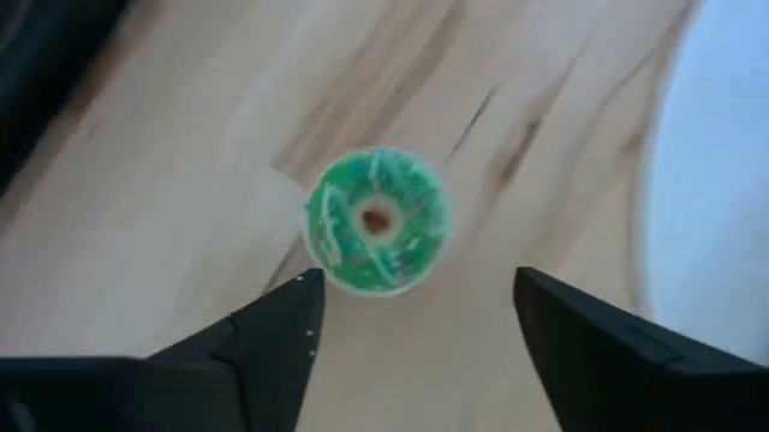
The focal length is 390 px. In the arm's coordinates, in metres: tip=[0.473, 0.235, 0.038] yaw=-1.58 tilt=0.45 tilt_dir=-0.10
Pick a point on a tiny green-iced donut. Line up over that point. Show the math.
Tiny green-iced donut: pixel (375, 221)
Spot straight below the gripper: (416, 284)
Gap right in the picture ≈ -0.013 m
Gap up in the picture ≈ 0.020 m
Picture right, in the arm's axes = (cos(yaw), sin(yaw)) = (cos(-1.58), sin(-1.58)) = (-0.009, -1.000)
Picture up, in the arm's axes = (-sin(yaw), cos(yaw)) = (1.000, -0.009)
Move = gap right × picture right + gap up × picture up = -0.013 × (-0.009, -1.000) + 0.020 × (1.000, -0.009) = (0.020, 0.013) m
Goal = tip + move = (0.473, 0.235) + (0.020, 0.013) = (0.493, 0.248) m
Length of the move = √(0.020² + 0.013²) = 0.024 m
Lined up already (within 0.02 m)? 0.024 ≥ 0.02, so no
